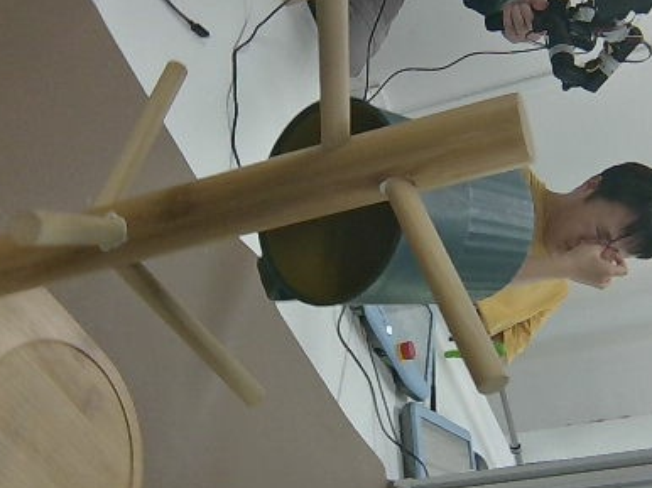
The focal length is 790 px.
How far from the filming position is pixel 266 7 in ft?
3.602

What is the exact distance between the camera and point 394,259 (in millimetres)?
312

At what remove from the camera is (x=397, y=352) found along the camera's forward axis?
4.005 feet

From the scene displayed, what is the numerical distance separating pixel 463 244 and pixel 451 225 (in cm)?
1.2

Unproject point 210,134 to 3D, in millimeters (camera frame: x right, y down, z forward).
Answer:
(-127, -121, 876)

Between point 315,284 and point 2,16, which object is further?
point 2,16

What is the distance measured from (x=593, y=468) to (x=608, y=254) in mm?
817

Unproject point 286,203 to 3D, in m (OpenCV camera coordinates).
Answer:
(-0.014, -0.014, 0.275)

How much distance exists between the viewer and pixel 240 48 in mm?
994

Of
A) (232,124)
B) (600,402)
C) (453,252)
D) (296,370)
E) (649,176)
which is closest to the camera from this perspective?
(453,252)

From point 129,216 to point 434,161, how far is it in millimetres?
118

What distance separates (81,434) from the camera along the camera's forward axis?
1.455 ft

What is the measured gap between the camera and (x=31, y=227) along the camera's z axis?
0.243 metres

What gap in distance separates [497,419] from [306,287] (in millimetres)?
1601

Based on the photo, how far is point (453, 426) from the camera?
139.8cm

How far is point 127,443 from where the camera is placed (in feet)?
1.564

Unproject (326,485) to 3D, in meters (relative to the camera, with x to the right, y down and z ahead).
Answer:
(0.001, 0.221, 0.721)

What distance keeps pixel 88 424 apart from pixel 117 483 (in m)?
0.039

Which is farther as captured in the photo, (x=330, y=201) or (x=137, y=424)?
(x=137, y=424)

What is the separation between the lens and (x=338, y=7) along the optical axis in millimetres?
250

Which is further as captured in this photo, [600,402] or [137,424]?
[600,402]

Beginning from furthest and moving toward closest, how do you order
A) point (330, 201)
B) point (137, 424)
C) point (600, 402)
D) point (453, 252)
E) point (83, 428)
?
point (600, 402)
point (137, 424)
point (83, 428)
point (453, 252)
point (330, 201)

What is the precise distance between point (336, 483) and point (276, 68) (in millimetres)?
581
